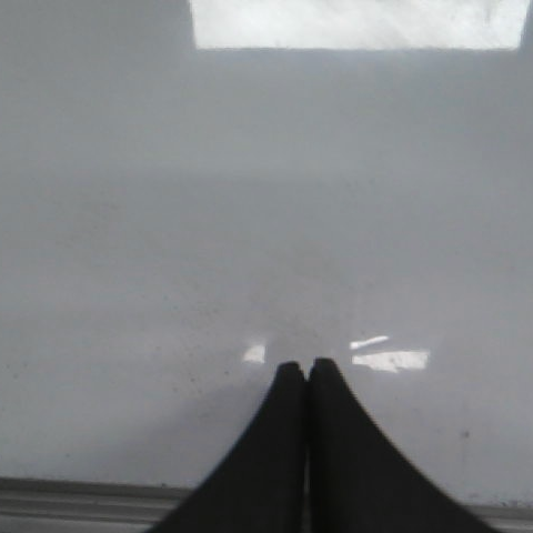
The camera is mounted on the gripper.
Q: hmm, the ledge seen at (x=61, y=493)... left of my hand or right? Answer in a sentence.
A: To reach the ledge seen at (x=61, y=493), the hand has to go left.
Q: What's the along-axis gap between the gripper tips and the ledge seen at (x=61, y=493)? Answer in a sentence.
A: Ignoring sideways offset, the ledge seen at (x=61, y=493) is ahead of the fingertips along the approach axis by 1.0 cm.
